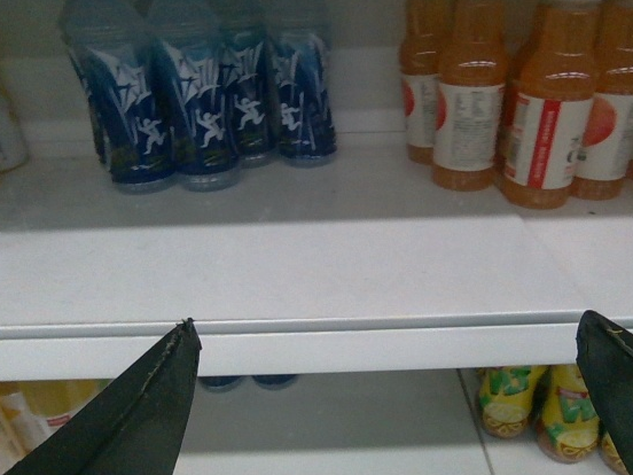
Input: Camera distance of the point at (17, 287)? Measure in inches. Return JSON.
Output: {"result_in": 13.9}
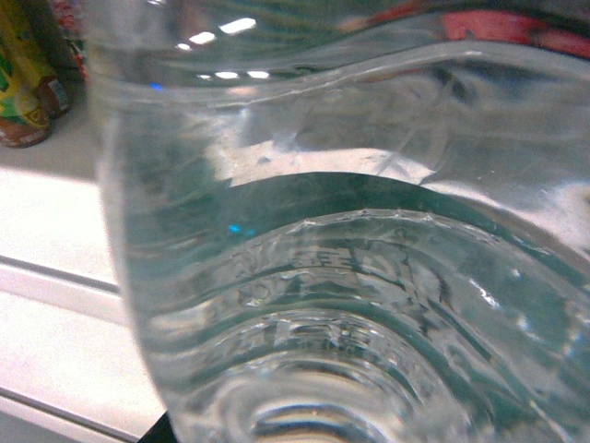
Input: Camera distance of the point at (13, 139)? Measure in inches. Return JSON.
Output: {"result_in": 16.9}
